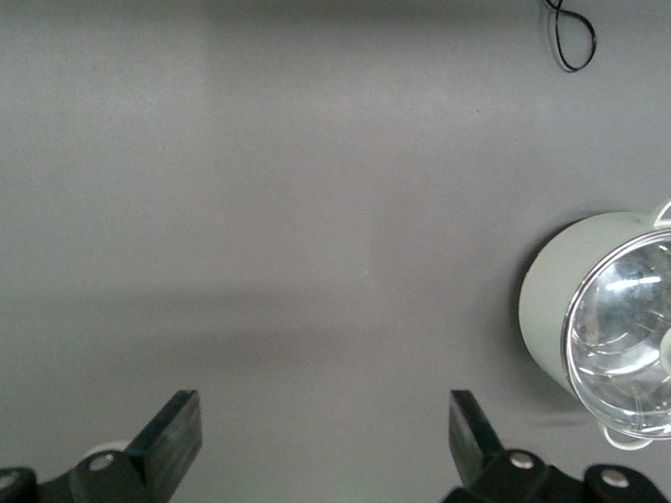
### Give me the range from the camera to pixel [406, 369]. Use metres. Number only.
0.596

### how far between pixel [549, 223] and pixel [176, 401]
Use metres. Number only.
0.548

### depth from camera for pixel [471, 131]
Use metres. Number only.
0.542

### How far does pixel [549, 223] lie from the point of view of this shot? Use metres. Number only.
0.565

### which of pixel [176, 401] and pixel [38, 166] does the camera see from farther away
pixel [38, 166]

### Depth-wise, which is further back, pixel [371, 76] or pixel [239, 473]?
pixel [239, 473]

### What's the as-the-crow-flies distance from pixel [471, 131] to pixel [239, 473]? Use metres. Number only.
0.579

